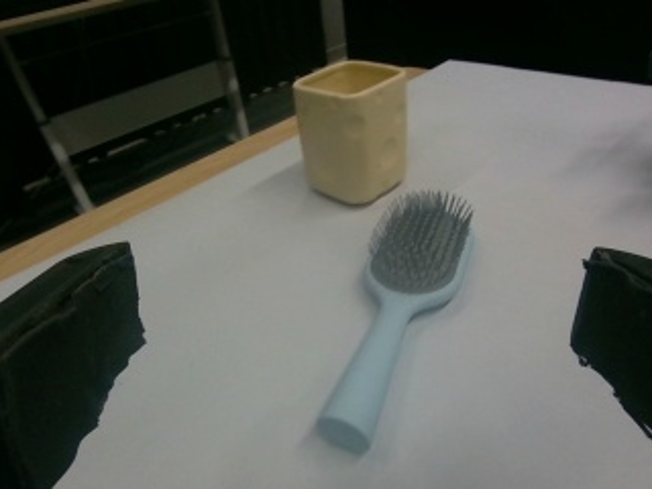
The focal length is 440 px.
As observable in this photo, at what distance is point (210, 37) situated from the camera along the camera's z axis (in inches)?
75.47

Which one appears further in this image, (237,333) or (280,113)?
(280,113)

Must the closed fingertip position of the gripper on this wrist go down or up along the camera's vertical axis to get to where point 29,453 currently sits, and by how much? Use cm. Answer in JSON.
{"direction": "down", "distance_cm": 2.0}

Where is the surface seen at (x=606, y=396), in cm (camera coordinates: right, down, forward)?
(15.9, 8.6, 25.4)

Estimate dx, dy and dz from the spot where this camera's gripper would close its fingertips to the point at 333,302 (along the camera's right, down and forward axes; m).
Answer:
(-0.001, 0.036, 0.221)

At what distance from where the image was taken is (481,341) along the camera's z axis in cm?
29.3

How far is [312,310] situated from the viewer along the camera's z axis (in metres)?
0.330

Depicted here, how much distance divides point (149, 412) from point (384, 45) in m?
1.284

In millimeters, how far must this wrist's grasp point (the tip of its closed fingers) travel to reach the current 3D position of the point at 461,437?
177

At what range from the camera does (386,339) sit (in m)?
0.275

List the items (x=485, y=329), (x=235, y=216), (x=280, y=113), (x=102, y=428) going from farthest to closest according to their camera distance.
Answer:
(x=280, y=113) → (x=235, y=216) → (x=485, y=329) → (x=102, y=428)

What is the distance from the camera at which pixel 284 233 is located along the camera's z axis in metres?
0.412

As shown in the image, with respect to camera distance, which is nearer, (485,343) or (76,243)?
(485,343)

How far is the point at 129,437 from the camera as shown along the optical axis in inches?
10.36

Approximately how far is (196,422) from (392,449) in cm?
11.7

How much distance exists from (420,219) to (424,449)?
0.550ft

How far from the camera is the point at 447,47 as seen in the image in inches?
45.29

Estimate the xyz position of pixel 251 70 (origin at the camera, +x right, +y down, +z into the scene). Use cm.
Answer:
(-39.2, -91.8, 231.6)

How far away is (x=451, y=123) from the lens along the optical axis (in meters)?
0.557

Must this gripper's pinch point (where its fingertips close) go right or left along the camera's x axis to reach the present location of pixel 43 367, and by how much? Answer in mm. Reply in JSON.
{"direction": "left", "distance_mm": 46}

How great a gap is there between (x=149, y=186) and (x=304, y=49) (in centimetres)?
216.2

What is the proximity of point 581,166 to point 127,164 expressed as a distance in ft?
6.461

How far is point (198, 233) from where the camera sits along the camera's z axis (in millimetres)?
427

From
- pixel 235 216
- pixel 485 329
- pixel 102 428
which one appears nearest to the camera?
pixel 102 428

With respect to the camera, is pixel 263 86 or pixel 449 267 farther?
pixel 263 86

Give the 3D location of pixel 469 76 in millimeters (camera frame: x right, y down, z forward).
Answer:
(220, -258, 681)

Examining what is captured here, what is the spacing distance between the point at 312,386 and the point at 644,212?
0.317 meters
